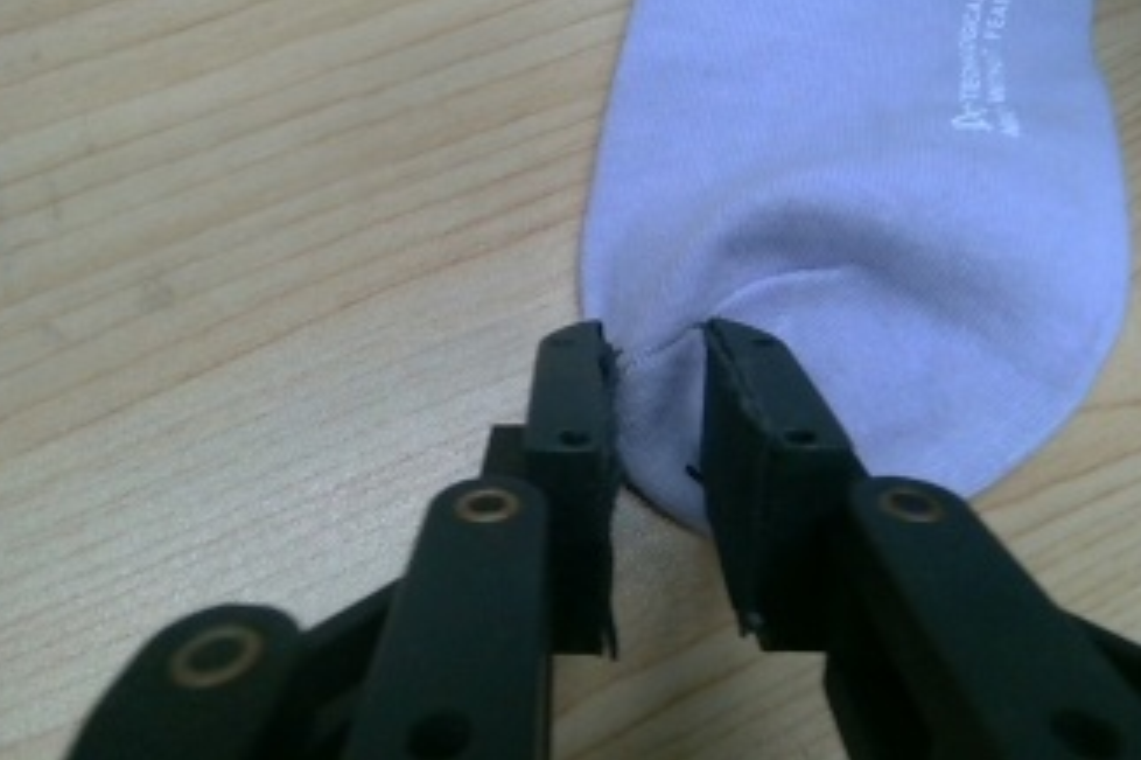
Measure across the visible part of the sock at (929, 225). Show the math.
True span ≈ 7.6 cm
Edge pixels: (586, 225), (1125, 225)
Apparent span = 1125 - 586 = 539 px
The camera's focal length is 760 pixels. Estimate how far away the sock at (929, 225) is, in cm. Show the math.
Distance = focal length × true span / apparent span = 760 × 7.6 / 539 = 10.7 cm
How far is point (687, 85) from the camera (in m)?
0.12
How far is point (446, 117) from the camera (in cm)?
13.1
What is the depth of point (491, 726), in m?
0.05
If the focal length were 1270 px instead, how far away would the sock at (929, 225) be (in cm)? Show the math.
Distance = focal length × true span / apparent span = 1270 × 7.6 / 539 = 17.9 cm
